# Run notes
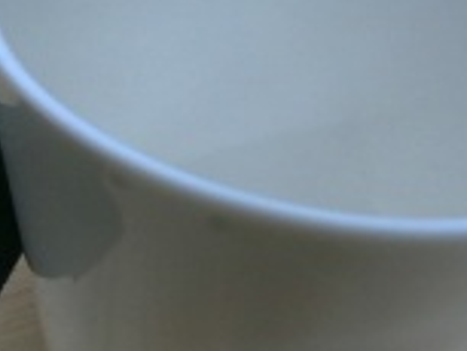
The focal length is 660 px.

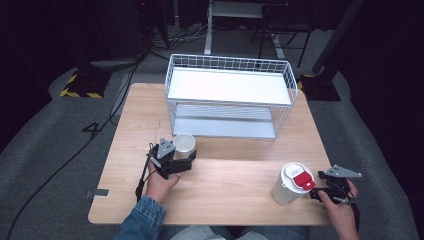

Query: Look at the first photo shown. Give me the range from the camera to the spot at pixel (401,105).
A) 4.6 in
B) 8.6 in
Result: A
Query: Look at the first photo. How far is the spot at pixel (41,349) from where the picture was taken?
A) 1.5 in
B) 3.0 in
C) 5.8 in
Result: C
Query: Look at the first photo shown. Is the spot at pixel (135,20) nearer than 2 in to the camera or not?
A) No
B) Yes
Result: A
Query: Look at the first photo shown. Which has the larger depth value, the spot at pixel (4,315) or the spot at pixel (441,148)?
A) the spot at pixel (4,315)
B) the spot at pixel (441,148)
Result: A
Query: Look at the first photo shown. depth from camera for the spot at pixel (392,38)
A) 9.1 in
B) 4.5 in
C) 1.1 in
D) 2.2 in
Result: B
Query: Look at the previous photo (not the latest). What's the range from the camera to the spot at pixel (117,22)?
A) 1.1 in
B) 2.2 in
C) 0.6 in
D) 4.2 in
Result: D
